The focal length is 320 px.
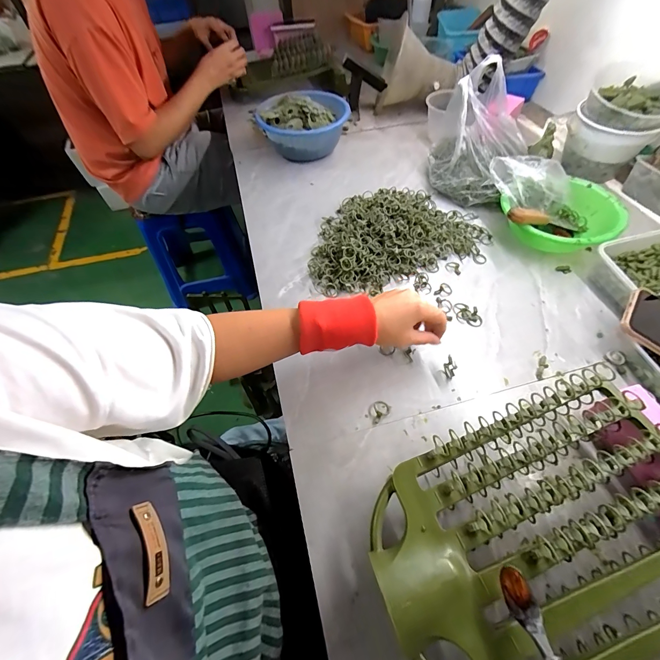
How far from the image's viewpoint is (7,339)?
0.19m

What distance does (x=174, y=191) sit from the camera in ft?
3.36

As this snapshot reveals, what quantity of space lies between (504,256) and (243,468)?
1.904 feet

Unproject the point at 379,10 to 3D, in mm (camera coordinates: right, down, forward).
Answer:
(175, -1128, 1138)

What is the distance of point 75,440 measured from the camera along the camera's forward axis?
205 millimetres

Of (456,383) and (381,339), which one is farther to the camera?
(456,383)

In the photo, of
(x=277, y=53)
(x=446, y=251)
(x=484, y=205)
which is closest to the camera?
(x=446, y=251)

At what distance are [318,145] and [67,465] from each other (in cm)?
79.6

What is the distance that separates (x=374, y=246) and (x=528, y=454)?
0.40m

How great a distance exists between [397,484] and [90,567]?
0.26m

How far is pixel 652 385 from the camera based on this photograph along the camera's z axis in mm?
441

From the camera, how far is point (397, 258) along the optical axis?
585mm

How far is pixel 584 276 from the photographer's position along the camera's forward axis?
0.58 metres

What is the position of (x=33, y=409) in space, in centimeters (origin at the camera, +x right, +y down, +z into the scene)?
(-18.0, 4.8, 19.5)

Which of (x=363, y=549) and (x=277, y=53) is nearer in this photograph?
(x=363, y=549)

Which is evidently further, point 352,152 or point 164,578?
point 352,152

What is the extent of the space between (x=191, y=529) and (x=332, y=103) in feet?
3.12

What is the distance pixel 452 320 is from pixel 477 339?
4.9cm

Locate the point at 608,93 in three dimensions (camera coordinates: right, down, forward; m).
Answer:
(0.561, -0.477, 0.649)

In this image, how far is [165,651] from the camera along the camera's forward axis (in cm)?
19.1

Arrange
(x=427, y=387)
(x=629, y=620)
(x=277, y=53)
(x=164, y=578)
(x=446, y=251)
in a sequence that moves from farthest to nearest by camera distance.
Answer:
(x=277, y=53)
(x=446, y=251)
(x=427, y=387)
(x=629, y=620)
(x=164, y=578)

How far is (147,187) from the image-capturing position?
1.00 meters

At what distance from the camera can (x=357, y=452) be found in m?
0.41
